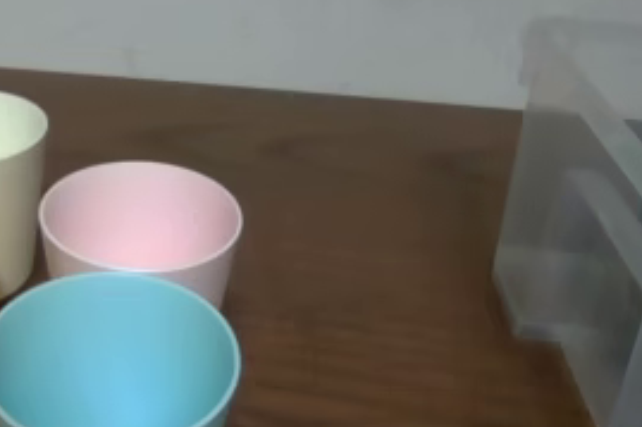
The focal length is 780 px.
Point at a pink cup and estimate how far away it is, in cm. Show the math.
Position in the image: (134, 215)
Opposite edges: (42, 207), (235, 242)
Span in pixels = √((235 − 42)² + (242 − 207)²) = 196 px
Real span ≈ 7.6 cm
Depth = focal length × real span / span in pixels = 780 × 7.6 / 196 = 30.2 cm
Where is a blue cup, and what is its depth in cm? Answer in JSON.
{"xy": [108, 351], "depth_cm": 27.3}
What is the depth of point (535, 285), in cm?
38.1
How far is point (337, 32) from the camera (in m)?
0.589
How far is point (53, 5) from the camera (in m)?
0.585
